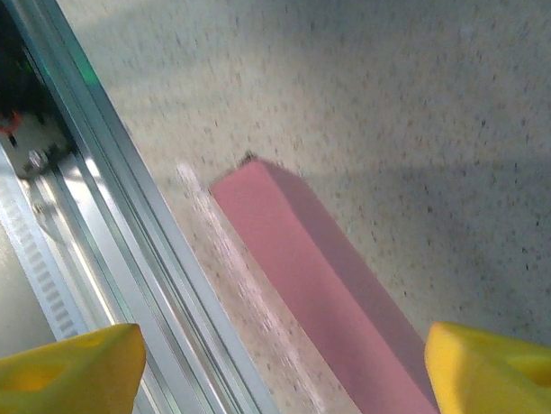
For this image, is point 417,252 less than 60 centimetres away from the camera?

Yes.

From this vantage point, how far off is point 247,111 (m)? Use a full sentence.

From where the picture was taken, point 247,111 is about 0.306 metres away.

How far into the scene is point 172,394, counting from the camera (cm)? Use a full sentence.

In camera coordinates, point 172,394 has a depth of 31.7 centimetres.

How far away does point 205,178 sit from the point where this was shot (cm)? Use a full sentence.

The camera sees point 205,178 at a depth of 31.4 centimetres.

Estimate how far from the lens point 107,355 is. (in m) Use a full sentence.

In this image, the depth of point 107,355 is roughly 0.076 metres.

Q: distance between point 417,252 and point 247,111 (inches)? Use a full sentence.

Measured point to point, point 417,252 and point 247,111 are 7.1 inches apart.

